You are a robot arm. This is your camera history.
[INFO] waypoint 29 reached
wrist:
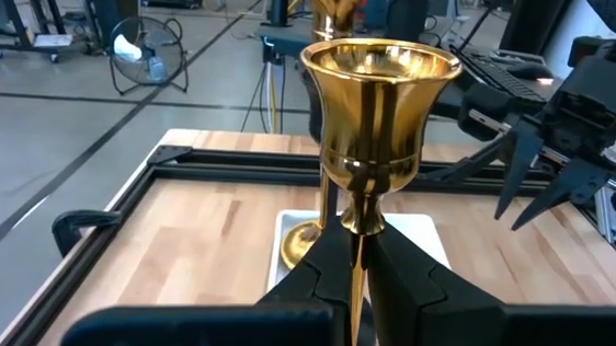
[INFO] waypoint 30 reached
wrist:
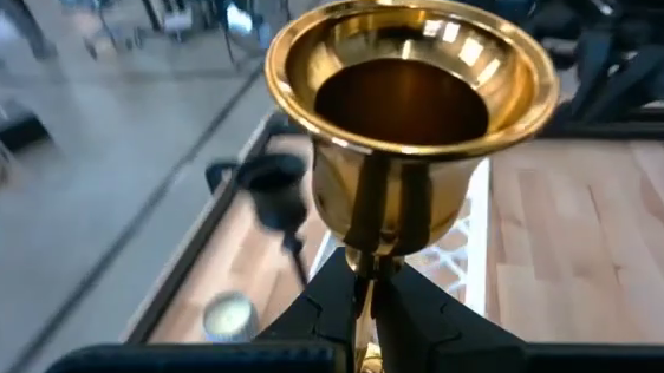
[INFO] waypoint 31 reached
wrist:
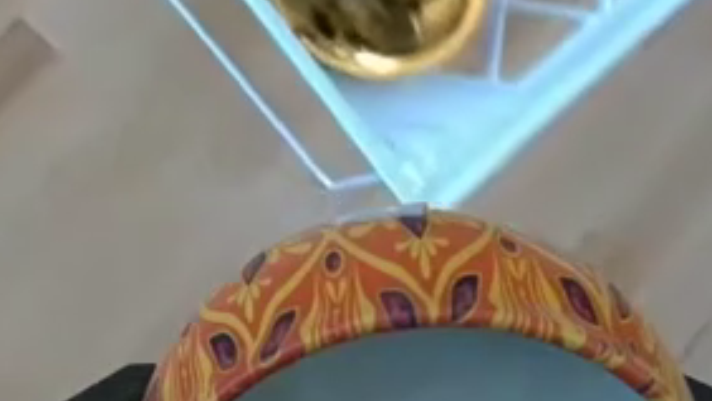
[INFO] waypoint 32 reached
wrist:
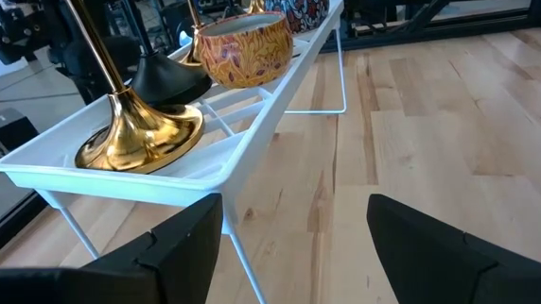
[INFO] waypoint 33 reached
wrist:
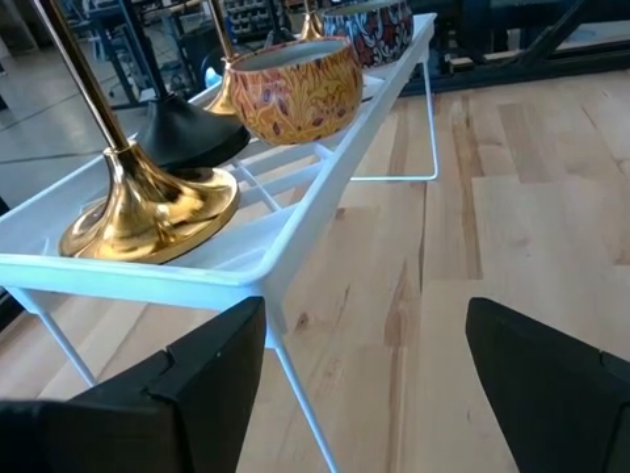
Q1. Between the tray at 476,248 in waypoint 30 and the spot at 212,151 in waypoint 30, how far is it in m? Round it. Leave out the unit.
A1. 2.3

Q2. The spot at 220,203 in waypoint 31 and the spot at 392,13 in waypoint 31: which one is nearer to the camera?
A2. spot at 392,13 in waypoint 31

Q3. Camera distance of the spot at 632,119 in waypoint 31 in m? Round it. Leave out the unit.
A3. 0.4

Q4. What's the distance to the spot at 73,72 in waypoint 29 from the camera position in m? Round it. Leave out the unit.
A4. 3.5

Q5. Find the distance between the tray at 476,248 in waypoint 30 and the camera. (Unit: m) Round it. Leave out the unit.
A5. 0.3

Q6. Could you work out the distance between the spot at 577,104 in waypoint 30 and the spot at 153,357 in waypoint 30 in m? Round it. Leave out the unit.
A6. 0.4

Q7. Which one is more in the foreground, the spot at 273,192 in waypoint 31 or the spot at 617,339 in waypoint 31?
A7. spot at 617,339 in waypoint 31

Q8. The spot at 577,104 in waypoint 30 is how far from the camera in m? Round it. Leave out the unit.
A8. 0.3

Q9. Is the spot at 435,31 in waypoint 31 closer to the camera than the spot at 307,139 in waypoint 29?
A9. yes

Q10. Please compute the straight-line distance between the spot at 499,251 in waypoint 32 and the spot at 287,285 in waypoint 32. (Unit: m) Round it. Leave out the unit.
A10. 0.2

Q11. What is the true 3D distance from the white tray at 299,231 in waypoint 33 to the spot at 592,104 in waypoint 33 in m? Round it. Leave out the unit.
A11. 0.5

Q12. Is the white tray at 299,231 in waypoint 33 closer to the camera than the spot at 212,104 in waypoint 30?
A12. yes

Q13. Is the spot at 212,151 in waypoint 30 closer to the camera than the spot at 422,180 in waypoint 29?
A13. no

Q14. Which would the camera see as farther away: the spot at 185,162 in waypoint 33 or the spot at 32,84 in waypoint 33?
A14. spot at 32,84 in waypoint 33

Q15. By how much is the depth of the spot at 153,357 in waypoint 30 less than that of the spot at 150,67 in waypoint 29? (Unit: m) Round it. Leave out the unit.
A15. 3.2

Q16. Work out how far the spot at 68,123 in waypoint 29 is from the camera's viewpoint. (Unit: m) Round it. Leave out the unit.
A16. 2.7

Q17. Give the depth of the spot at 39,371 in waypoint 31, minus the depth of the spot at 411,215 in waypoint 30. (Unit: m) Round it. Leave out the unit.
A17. 0.3

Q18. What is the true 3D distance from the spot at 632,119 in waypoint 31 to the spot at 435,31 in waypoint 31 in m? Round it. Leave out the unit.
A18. 0.2

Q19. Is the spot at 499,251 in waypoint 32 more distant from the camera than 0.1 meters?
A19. no

